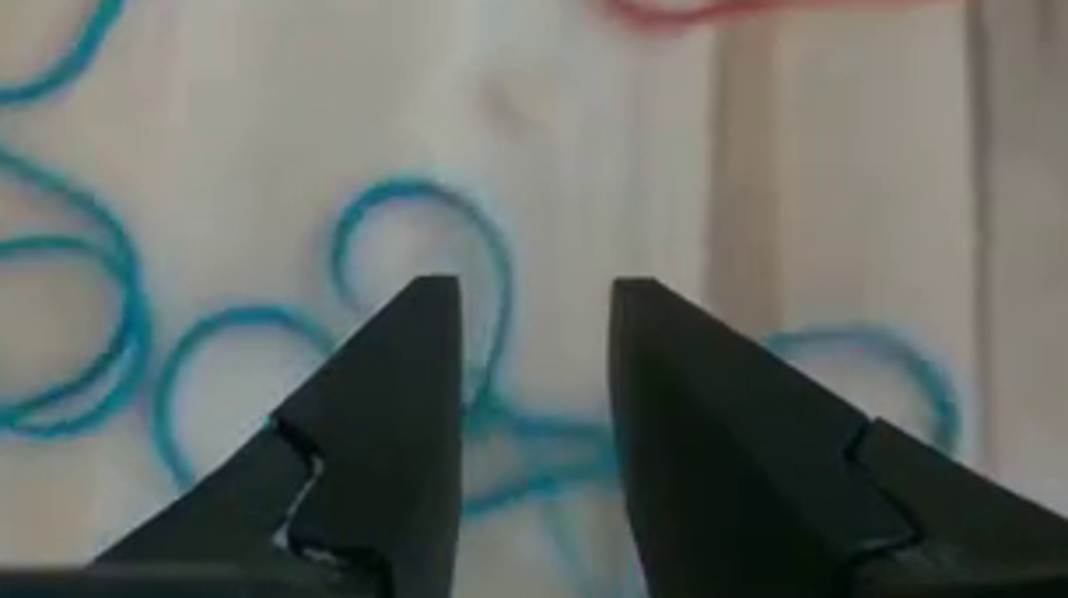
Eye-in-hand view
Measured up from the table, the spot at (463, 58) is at zero centimetres.
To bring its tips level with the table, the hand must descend six centimetres.
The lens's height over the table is seventeen centimetres.
